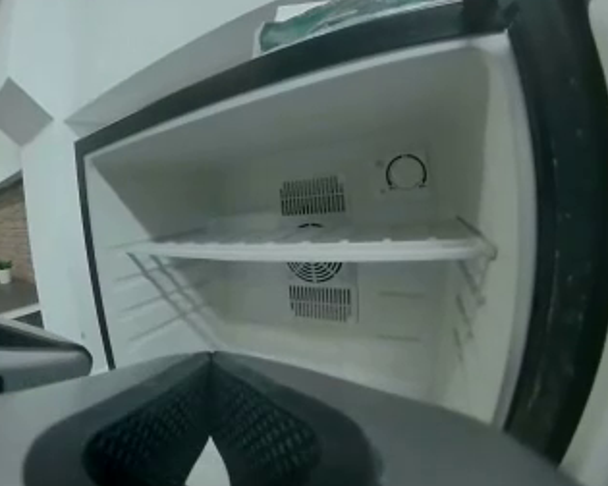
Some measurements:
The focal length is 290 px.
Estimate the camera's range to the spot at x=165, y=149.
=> 26.8 cm.
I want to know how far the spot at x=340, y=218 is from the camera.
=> 39.2 cm.
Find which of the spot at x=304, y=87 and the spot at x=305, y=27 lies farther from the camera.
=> The spot at x=305, y=27.
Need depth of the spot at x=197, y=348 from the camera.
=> 44.1 cm.
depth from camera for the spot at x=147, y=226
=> 34.1 cm.
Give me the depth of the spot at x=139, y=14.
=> 49.7 cm.
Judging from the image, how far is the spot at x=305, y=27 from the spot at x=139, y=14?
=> 59.4 cm.
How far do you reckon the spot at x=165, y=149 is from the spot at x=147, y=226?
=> 12.3 cm.
